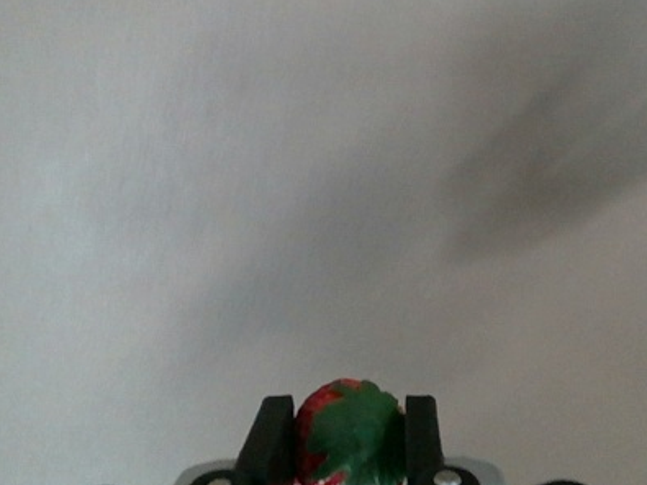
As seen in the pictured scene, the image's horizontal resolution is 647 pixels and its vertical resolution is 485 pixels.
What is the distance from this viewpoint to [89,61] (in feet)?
0.694

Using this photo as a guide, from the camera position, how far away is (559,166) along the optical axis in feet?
0.649

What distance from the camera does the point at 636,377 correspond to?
23.3 centimetres

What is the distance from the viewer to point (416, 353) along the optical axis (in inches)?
9.68

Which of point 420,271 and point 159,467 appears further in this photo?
point 159,467

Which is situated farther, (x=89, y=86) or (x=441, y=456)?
(x=89, y=86)

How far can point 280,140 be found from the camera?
212mm

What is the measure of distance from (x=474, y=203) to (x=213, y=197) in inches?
3.58

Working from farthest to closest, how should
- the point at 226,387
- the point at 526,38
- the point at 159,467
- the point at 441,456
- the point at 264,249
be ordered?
the point at 159,467 > the point at 226,387 > the point at 264,249 > the point at 526,38 > the point at 441,456

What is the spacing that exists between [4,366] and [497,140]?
23.0cm

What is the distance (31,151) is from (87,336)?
0.081 meters

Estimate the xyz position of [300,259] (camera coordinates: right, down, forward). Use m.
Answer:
(-0.008, 0.006, 0.235)

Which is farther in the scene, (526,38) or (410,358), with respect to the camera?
(410,358)

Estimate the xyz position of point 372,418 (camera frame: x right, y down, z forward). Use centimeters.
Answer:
(1.2, 4.1, 15.1)

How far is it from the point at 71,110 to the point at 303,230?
8.9 cm

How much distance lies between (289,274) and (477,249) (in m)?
0.070

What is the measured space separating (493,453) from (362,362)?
0.070m

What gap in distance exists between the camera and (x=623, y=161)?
19.2cm

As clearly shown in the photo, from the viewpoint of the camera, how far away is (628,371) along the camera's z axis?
232 millimetres

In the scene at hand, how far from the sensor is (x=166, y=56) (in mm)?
205

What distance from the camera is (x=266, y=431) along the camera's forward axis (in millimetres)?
144

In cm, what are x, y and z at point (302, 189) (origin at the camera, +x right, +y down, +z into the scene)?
(-0.7, -1.9, 22.0)

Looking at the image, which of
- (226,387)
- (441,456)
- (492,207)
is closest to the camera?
(441,456)
